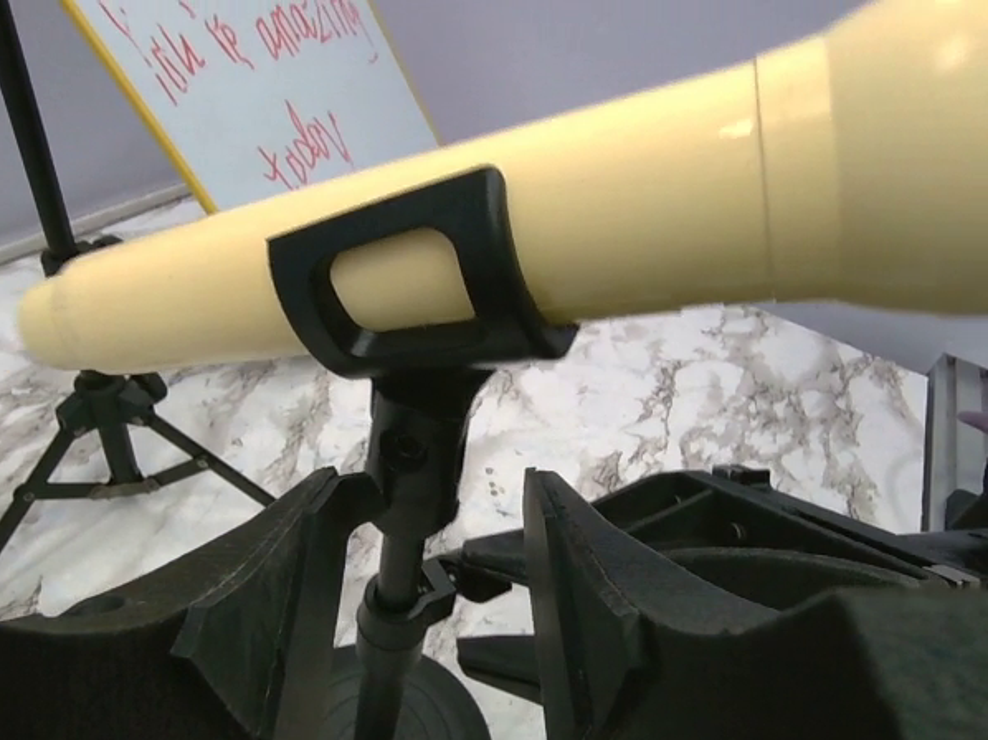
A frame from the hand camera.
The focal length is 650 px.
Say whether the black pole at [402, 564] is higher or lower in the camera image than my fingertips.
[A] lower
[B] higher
A

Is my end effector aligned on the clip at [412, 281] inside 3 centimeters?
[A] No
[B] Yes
A

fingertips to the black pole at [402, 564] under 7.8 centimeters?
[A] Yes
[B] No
A

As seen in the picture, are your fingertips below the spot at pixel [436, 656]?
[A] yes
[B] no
B

